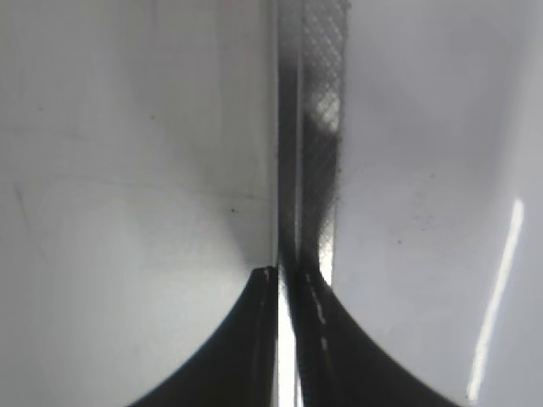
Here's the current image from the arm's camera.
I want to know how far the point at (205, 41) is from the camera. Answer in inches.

3.9 in

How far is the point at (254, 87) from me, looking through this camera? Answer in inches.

4.1 in

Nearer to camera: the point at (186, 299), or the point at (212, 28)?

the point at (212, 28)

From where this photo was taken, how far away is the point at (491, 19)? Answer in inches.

4.0 in

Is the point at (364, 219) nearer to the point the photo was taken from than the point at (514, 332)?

yep

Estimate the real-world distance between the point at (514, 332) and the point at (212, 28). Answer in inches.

5.3 in

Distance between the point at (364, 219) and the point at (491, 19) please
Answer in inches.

2.3 in

